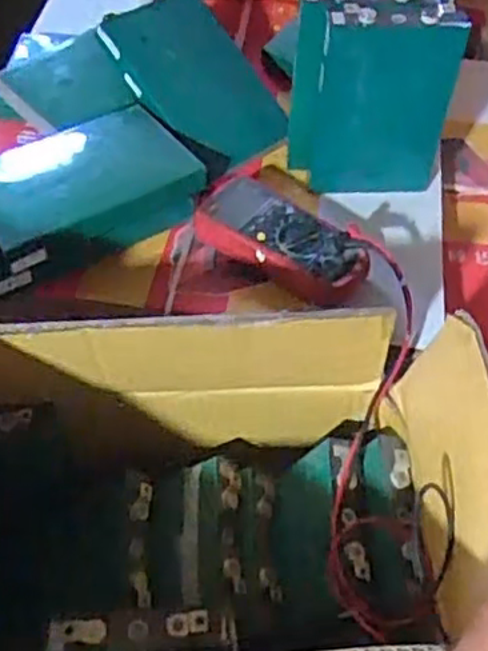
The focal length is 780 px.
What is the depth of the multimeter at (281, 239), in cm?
78.5
